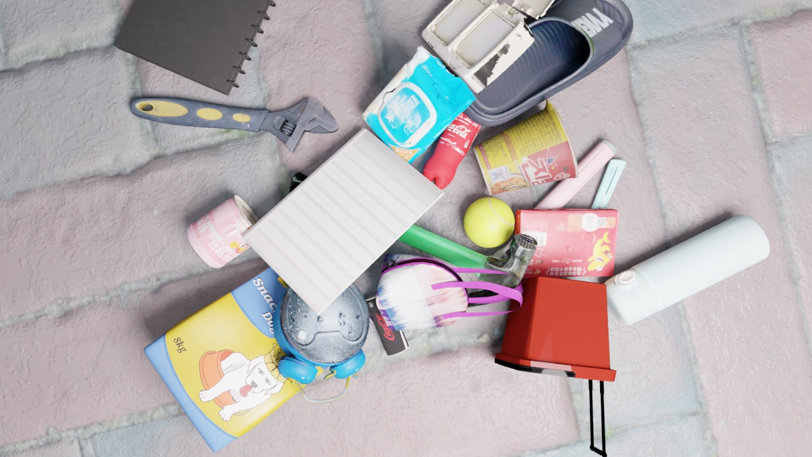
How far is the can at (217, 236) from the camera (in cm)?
74.9
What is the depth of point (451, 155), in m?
0.742
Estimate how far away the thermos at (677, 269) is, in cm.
75.4
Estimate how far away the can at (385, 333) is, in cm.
76.8
